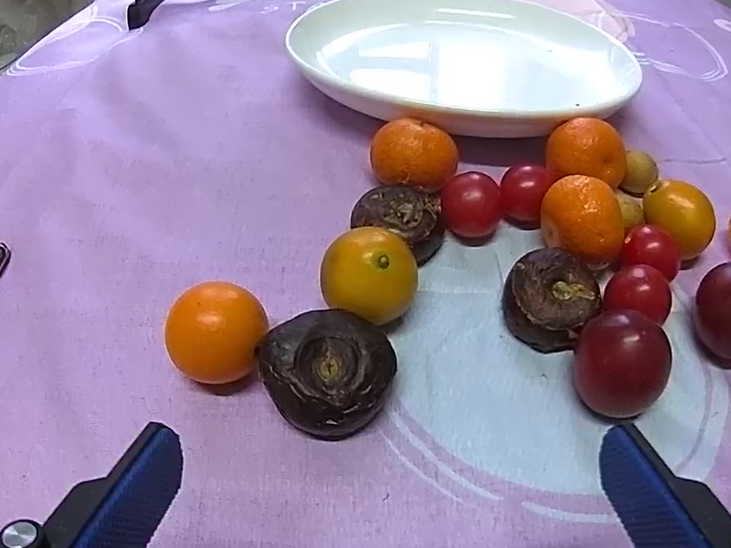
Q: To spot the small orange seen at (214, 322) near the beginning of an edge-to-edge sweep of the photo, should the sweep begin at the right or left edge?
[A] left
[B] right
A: [A] left
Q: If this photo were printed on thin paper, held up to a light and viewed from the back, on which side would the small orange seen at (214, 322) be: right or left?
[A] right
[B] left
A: [A] right
